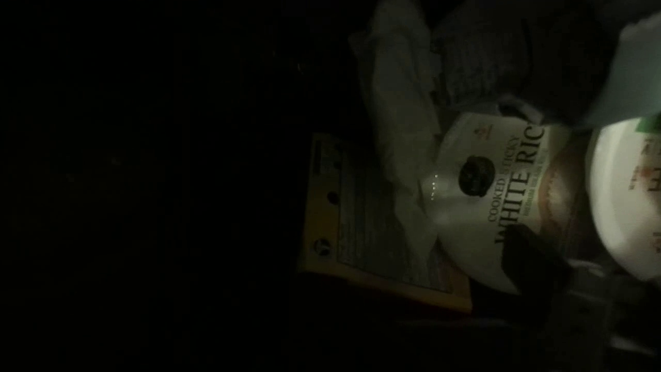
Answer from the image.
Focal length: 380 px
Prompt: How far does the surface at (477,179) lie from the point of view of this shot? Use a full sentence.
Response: The camera's distance to the surface at (477,179) comes out to 20.9 centimetres.

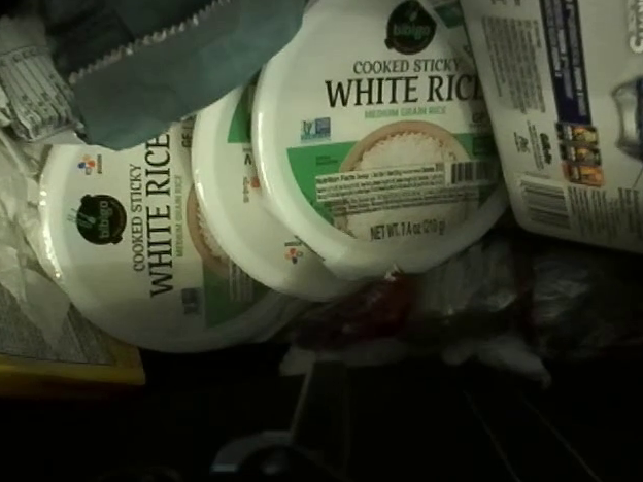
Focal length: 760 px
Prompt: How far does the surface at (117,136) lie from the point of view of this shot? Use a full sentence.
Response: The camera's distance to the surface at (117,136) comes out to 25.7 centimetres.

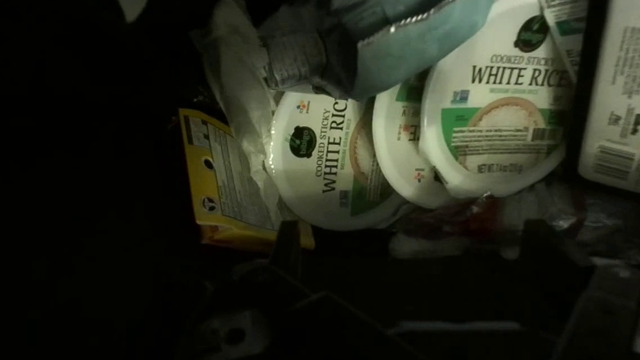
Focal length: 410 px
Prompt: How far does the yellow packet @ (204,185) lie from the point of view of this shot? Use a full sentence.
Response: The camera's distance to the yellow packet @ (204,185) comes out to 24.0 centimetres.

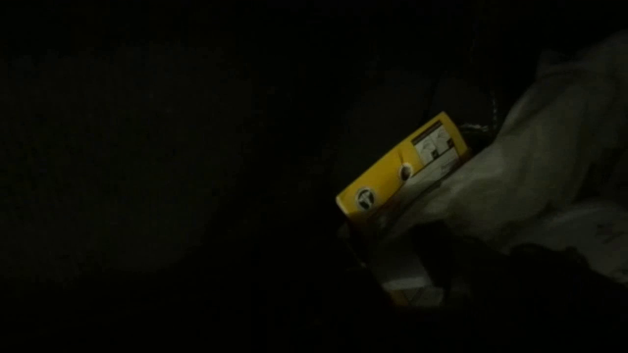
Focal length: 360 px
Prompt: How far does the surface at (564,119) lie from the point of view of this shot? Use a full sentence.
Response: The camera's distance to the surface at (564,119) comes out to 14.2 centimetres.

